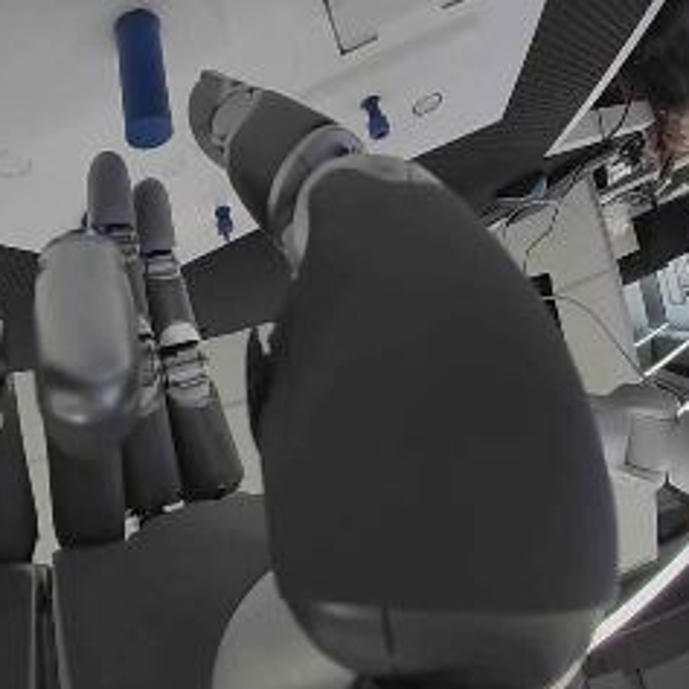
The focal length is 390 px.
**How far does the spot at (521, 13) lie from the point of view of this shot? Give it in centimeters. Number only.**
19.2

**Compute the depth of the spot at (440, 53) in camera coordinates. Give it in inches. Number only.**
8.0

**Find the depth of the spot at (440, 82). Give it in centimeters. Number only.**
23.3

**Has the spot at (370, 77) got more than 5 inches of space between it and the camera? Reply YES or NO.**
YES

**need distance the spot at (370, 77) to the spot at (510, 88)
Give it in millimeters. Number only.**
153

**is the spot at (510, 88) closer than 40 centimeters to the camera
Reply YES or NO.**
YES

